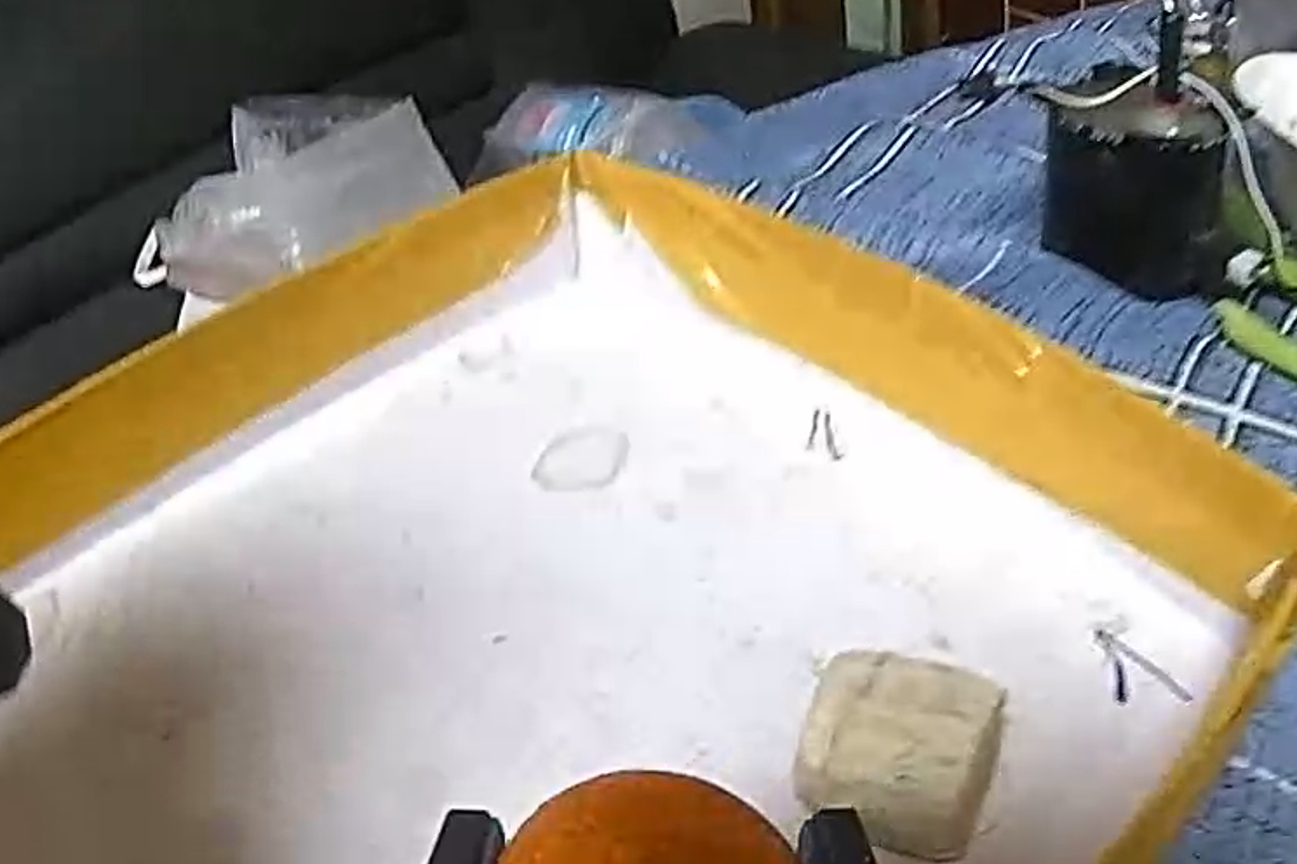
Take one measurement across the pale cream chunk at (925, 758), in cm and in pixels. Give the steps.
Actual size ≈ 3.2 cm
Edges: (802, 723), (993, 778)
Apparent size = √((993 − 802)² + (778 − 723)²) = 199 px
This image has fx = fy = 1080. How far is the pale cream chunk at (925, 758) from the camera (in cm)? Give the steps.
Distance from the camera = focal length × actual size / apparent size = 1080 × 3.2 / 199 = 17.4 cm
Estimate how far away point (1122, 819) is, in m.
0.17
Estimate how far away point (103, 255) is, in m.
0.80
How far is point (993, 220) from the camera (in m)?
0.32
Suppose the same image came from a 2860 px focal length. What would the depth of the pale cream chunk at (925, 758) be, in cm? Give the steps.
Distance from the camera = focal length × actual size / apparent size = 2860 × 3.2 / 199 = 46.0 cm
